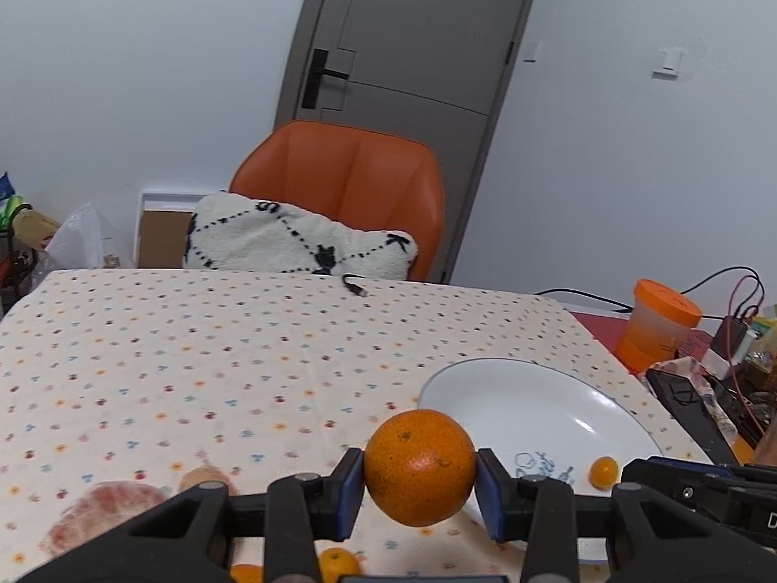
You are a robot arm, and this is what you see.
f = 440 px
Q: Would a 2.4 cm slot accommodate the brownish round fruit at (x=418, y=456) widthwise?
A: No.
Q: Which object lies further away from the lens, the orange-lidded cup or the plate?
A: The orange-lidded cup.
Q: Which has more distance from the camera: the flower-printed cloth table cover or the white fluffy cushion?
A: The white fluffy cushion.
